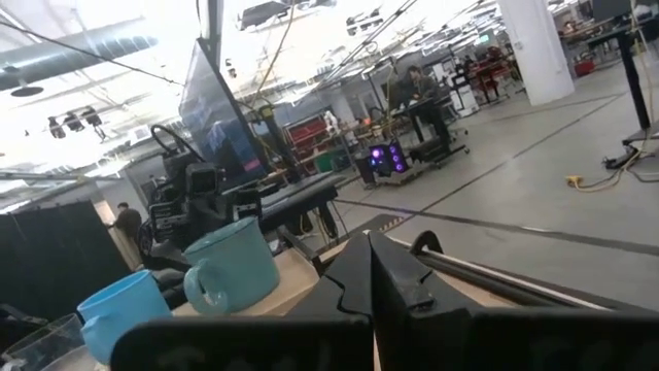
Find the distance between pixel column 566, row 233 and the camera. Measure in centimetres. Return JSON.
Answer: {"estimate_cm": 203.6}
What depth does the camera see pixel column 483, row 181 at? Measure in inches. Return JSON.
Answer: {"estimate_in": 134.9}
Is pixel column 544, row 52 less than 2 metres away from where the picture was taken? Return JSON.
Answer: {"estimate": false}
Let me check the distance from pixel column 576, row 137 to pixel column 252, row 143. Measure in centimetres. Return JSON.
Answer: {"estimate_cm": 379.1}
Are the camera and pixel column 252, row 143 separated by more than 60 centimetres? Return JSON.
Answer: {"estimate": true}
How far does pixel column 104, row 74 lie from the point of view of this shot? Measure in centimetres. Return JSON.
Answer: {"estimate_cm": 399.1}
